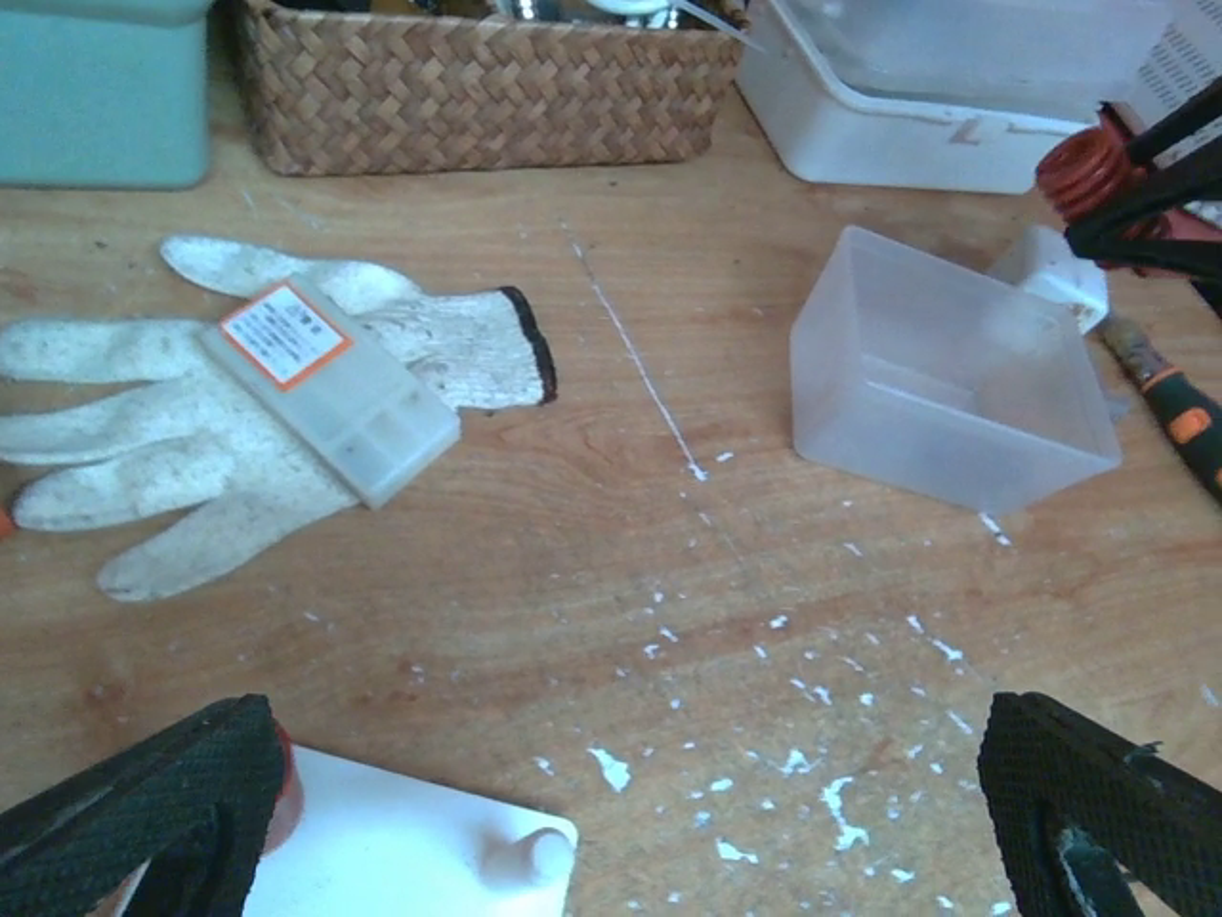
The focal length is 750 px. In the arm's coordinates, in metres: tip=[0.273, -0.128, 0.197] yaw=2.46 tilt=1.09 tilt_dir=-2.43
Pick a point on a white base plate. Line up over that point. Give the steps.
White base plate: at (384, 845)
Where the gripper would land: (455, 878)
Error right in the picture ≈ -0.023 m
Error up in the picture ≈ 0.008 m
Picture right, in the arm's axes = (cos(yaw), sin(yaw)) = (cos(2.46), sin(2.46)) = (-0.777, 0.630)
Picture up, in the arm's axes = (-sin(yaw), cos(yaw)) = (-0.630, -0.777)
Move = error right * picture right + error up * picture up = -0.023 * (-0.777, 0.630) + 0.008 * (-0.630, -0.777) = (0.013, -0.021) m
New position = tip + move = (0.273, -0.128) + (0.013, -0.021) = (0.286, -0.149) m
Distance to move = sqrt(0.013^2 + (-0.021)^2) = 0.025 m
Lined up before moving (within 0.02 m)? 0.025 >= 0.02, so no
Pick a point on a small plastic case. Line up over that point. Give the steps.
Small plastic case: at (291, 344)
Where the gripper would land: (455, 878)
Error right in the picture ≈ -0.091 m
Error up in the picture ≈ 0.181 m
Picture right, in the arm's axes = (cos(yaw), sin(yaw)) = (cos(2.46), sin(2.46)) = (-0.777, 0.630)
Picture up, in the arm's axes = (-sin(yaw), cos(yaw)) = (-0.630, -0.777)
Move = error right * picture right + error up * picture up = -0.091 * (-0.777, 0.630) + 0.181 * (-0.630, -0.777) = (-0.043, -0.198) m
New position = tip + move = (0.273, -0.128) + (-0.043, -0.198) = (0.230, -0.326) m
Distance to move = sqrt((-0.043)^2 + (-0.198)^2) = 0.203 m
Lined up before moving (within 0.02 m)? 0.203 >= 0.02, so no
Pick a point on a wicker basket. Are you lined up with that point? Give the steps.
Wicker basket: at (350, 94)
Where the gripper would land: (455, 878)
Error right in the picture ≈ -0.096 m
Error up in the picture ≈ 0.309 m
Picture right, in the arm's axes = (cos(yaw), sin(yaw)) = (cos(2.46), sin(2.46)) = (-0.777, 0.630)
Picture up, in the arm's axes = (-sin(yaw), cos(yaw)) = (-0.630, -0.777)
Move = error right * picture right + error up * picture up = -0.096 * (-0.777, 0.630) + 0.309 * (-0.630, -0.777) = (-0.120, -0.301) m
New position = tip + move = (0.273, -0.128) + (-0.120, -0.301) = (0.153, -0.429) m
Distance to move = sqrt((-0.120)^2 + (-0.301)^2) = 0.324 m
Lined up (within 0.02 m)? 0.324 >= 0.02, so no
